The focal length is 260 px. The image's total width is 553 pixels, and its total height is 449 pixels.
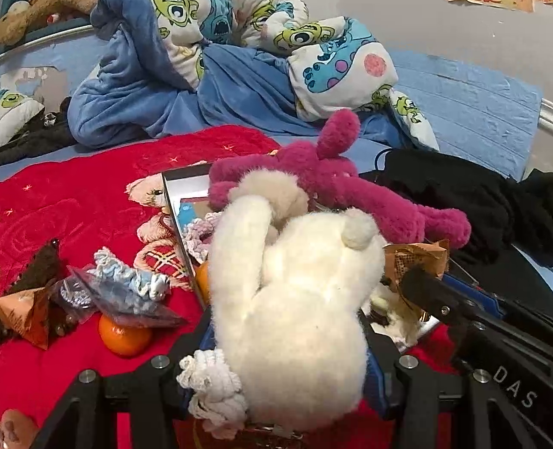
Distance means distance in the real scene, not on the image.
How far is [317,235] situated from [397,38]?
1145mm

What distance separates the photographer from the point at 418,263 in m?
0.138

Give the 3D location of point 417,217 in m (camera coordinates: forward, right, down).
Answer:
(0.199, 0.119, -0.008)

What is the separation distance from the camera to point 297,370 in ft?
0.210

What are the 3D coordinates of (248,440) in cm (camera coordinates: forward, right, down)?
(10.7, -1.6, 11.7)

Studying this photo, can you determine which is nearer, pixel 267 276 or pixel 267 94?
pixel 267 276

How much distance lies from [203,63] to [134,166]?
18.13 inches

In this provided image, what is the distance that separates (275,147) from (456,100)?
670 mm

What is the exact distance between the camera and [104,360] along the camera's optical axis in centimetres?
13.5

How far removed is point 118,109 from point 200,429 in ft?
2.411

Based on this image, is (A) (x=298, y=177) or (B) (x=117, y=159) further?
(B) (x=117, y=159)

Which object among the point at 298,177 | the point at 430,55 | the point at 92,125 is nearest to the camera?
the point at 298,177

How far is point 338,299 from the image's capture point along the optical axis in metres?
0.089

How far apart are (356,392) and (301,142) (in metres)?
0.222

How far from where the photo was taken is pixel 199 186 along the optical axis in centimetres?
33.9

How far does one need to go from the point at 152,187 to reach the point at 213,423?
365 mm

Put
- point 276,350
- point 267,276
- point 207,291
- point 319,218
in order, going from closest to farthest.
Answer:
1. point 276,350
2. point 267,276
3. point 319,218
4. point 207,291

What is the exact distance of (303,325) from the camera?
0.236ft

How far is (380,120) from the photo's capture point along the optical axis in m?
0.804

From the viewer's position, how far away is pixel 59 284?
0.556ft

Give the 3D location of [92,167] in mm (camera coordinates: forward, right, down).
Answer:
(421, -366, -119)

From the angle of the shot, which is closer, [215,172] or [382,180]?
[215,172]

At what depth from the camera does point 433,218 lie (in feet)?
0.714
